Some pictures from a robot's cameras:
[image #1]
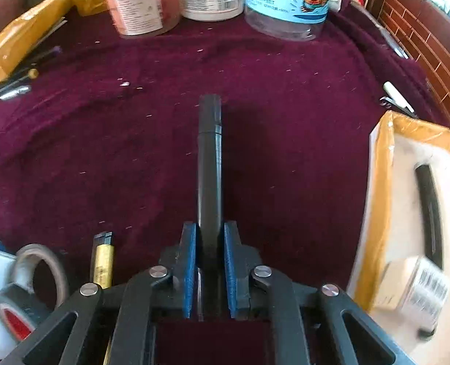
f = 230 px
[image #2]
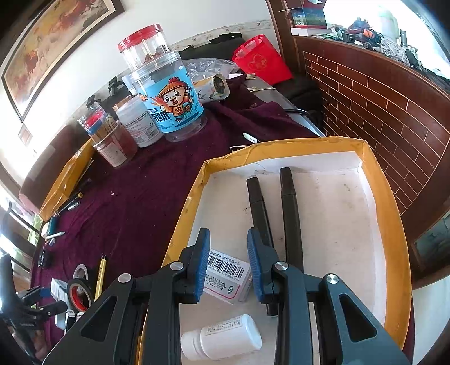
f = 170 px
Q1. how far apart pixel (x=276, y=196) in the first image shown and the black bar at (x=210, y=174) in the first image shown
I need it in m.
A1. 0.045 m

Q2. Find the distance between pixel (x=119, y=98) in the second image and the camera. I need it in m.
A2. 1.108 m

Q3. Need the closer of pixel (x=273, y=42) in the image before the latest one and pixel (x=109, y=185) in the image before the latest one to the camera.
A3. pixel (x=109, y=185) in the image before the latest one

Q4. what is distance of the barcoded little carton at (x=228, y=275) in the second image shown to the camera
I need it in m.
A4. 0.114 m

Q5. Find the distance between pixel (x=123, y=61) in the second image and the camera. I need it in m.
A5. 1.023 m

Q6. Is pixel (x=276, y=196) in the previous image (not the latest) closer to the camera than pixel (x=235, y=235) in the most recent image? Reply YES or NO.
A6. YES

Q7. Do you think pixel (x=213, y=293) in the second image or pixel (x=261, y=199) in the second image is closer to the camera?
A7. pixel (x=213, y=293) in the second image

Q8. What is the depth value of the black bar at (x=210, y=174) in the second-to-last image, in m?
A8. 0.128 m

